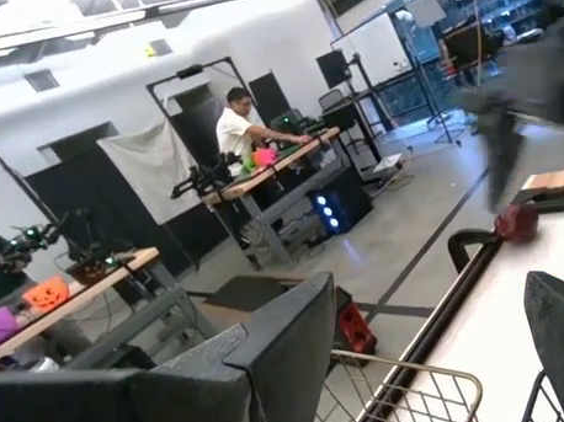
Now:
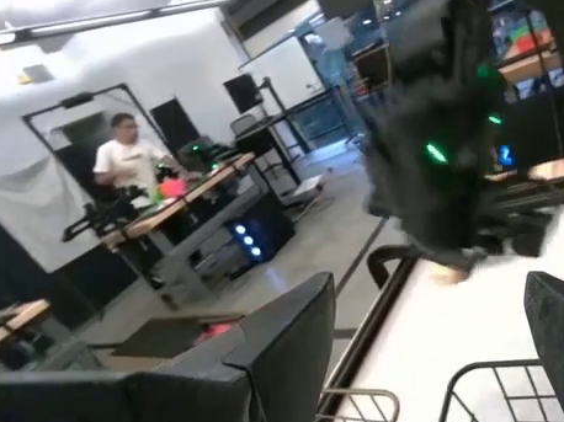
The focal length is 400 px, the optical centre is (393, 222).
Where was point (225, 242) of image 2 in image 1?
[306, 212]
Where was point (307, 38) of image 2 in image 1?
[398, 15]
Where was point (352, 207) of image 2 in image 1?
[430, 187]
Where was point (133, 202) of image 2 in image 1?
[230, 168]
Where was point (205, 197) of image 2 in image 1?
[290, 167]
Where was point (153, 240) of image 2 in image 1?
[244, 203]
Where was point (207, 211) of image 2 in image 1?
[292, 180]
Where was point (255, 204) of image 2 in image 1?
[336, 178]
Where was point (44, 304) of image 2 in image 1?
[155, 251]
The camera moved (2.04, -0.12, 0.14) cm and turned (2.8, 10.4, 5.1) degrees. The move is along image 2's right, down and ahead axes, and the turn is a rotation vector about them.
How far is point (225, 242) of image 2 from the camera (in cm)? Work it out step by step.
Same point in image 1: (306, 212)
Lens distortion: small
With the camera's turn undone = (306, 212) rotated by (-2.8, -10.4, -5.1) degrees = (226, 243)
Disparity in x = 226 - 225 = 1 px, too small to triangulate
Estimated depth ≈ 344.9 cm
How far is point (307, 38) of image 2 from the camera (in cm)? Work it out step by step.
Same point in image 1: (398, 15)
Lens distortion: small
With the camera's turn undone = (398, 15) rotated by (-2.8, -10.4, -5.1) degrees = (308, 39)
Disparity in x = 308 - 307 = 1 px, too small to triangulate
Estimated depth ≈ 450.3 cm
